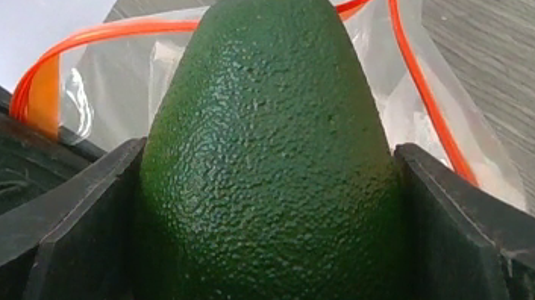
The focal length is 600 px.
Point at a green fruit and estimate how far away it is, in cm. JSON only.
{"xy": [269, 247], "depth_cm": 10.2}
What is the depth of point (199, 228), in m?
0.105
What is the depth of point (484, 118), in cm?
31.2
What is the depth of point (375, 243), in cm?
10.8
